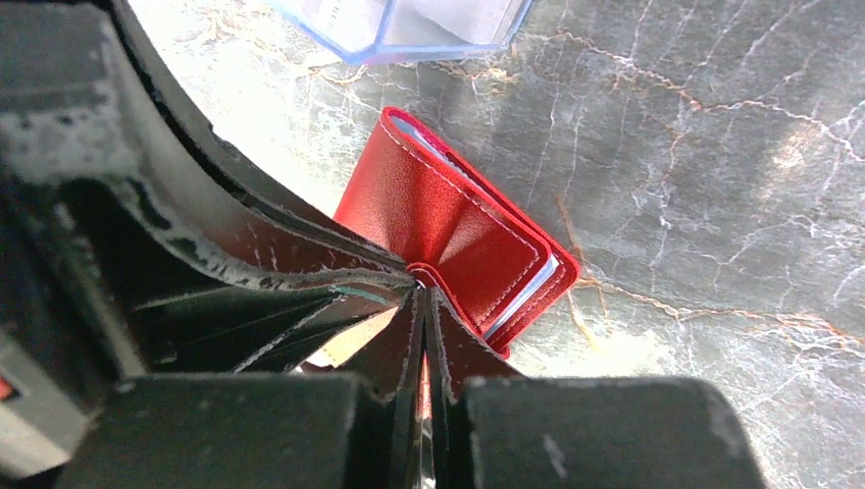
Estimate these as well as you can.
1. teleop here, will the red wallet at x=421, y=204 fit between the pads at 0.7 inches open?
No
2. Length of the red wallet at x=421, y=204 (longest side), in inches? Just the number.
3
